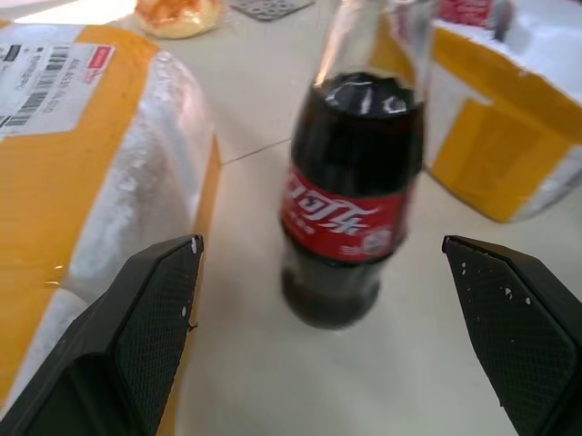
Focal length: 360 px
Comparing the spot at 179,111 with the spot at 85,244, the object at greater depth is the spot at 179,111.
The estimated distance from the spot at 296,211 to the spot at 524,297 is 3.5 in.
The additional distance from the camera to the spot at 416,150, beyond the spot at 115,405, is 2.6 in.
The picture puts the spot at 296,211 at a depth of 5.7 in.
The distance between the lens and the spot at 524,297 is 2.7 in.
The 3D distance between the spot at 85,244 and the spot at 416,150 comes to 4.7 in.
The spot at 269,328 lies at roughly 8.0 in from the camera.
